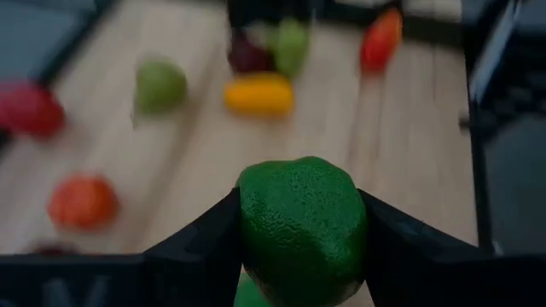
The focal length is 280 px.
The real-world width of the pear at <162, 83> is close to 7cm.
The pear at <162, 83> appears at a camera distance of 42cm.
